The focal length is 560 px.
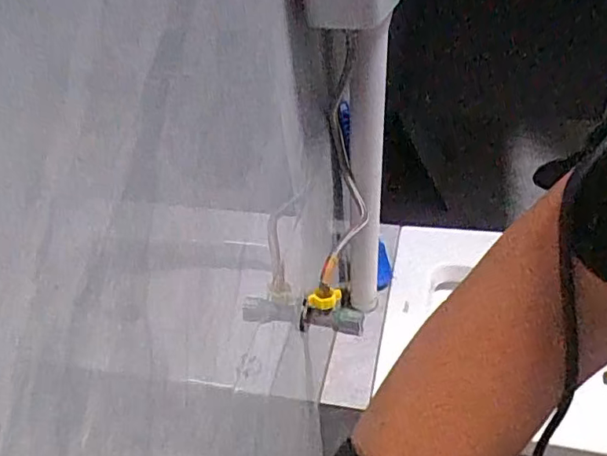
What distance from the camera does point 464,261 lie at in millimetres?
1190

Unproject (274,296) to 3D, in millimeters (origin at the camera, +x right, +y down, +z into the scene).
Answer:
(-38, 90, 738)

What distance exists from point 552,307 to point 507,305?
0.79 inches

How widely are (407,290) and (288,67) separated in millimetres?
594

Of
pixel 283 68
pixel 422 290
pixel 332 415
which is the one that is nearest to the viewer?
pixel 283 68

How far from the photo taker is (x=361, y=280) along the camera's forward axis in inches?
44.45

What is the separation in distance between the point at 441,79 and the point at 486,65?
0.154 metres

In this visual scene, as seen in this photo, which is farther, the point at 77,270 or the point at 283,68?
the point at 283,68

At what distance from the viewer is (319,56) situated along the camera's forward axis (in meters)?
0.644

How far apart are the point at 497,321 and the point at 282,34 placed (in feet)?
1.134

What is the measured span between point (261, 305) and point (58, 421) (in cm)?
48.4

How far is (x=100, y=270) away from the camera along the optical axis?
0.948 feet

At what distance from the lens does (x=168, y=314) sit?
1.164ft

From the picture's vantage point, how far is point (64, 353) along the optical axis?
0.264 m

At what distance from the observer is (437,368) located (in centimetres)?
28.6

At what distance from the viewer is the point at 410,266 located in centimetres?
112.7

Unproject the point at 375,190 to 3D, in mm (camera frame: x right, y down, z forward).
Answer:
(142, -73, 1111)

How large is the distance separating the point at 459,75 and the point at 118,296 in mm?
780

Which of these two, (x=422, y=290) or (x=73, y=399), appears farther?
(x=422, y=290)

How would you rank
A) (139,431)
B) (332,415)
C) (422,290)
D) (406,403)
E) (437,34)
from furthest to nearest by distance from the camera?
1. (422,290)
2. (332,415)
3. (437,34)
4. (139,431)
5. (406,403)

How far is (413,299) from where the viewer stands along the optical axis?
109.4cm

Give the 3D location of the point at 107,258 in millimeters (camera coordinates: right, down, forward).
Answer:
(-102, 16, 294)

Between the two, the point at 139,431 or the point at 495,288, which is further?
the point at 139,431
